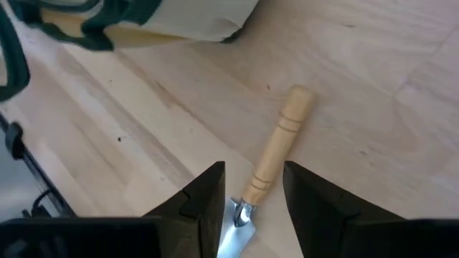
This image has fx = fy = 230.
In this photo, which way must the wooden-handled trowel travel vertically to reach the wooden tool handle: up or down?
up

The gripper's maximum opening is 30 mm. Is the wooden tool handle too wide to go between the fingers? Yes or no?
No

